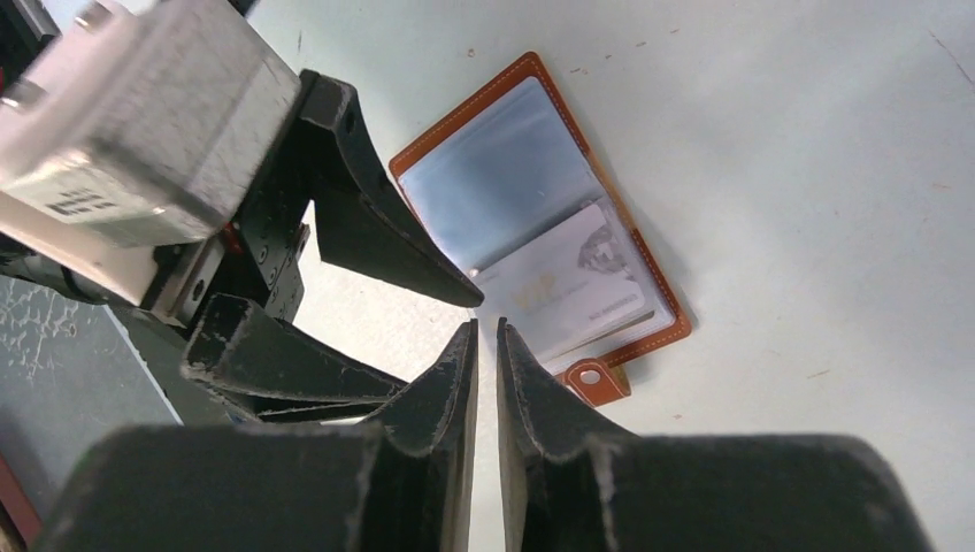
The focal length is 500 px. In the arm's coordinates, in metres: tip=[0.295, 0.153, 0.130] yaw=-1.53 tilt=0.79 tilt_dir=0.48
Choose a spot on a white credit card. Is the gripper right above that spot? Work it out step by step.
White credit card: pixel (563, 288)
Going straight down, the gripper lands at: (571, 272)
Error right in the image ≈ -0.003 m
Error up in the image ≈ -0.008 m
Image right, in the arm's axes = (cos(yaw), sin(yaw)) = (cos(-1.53), sin(-1.53)) = (0.041, -0.999)
Image up, in the arm's axes = (-sin(yaw), cos(yaw)) = (0.999, 0.041)
Move = error right · image right + error up · image up = -0.003 · (0.041, -0.999) + (-0.008) · (0.999, 0.041) = (-0.008, 0.003) m
Target = tip + move = (0.295, 0.153) + (-0.008, 0.003) = (0.287, 0.156) m
Length of the move = √((-0.008)² + 0.003²) = 0.009 m
Lined up (within 0.02 m)? 0.009 < 0.02, so yes
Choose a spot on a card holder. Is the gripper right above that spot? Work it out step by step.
Card holder: pixel (509, 190)
Going straight down, the gripper lands at: (571, 272)
Error right in the image ≈ -0.033 m
Error up in the image ≈ 0.039 m
Image right, in the arm's axes = (cos(yaw), sin(yaw)) = (cos(-1.53), sin(-1.53)) = (0.041, -0.999)
Image up, in the arm's axes = (-sin(yaw), cos(yaw)) = (0.999, 0.041)
Move = error right · image right + error up · image up = -0.033 · (0.041, -0.999) + 0.039 · (0.999, 0.041) = (0.038, 0.035) m
Target = tip + move = (0.295, 0.153) + (0.038, 0.035) = (0.333, 0.188) m
Length of the move = √(0.038² + 0.035²) = 0.052 m
Lined up (within 0.02 m)? 0.052 ≥ 0.02, so no
